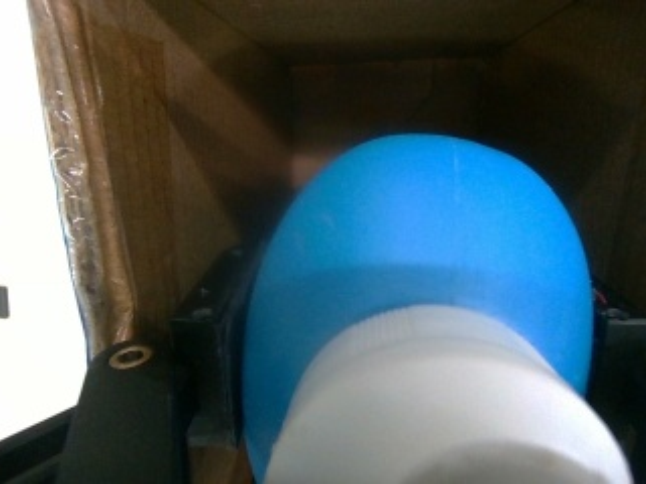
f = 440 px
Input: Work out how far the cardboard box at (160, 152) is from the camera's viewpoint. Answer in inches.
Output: 3
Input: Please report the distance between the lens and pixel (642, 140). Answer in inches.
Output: 3
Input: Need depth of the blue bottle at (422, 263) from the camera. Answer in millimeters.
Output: 61
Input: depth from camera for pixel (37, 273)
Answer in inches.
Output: 11
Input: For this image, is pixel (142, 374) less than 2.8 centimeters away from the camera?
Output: No
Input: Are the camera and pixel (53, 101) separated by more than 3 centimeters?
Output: Yes
